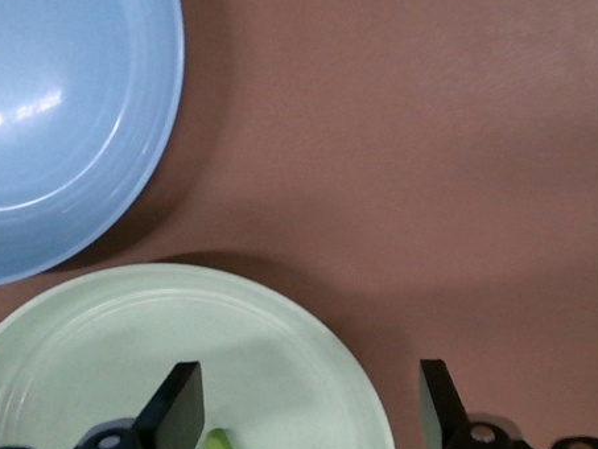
Could you check which is nearer to the camera, the surface at (446, 433) or the surface at (288, 399)? Format: JSON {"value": "surface at (446, 433)"}
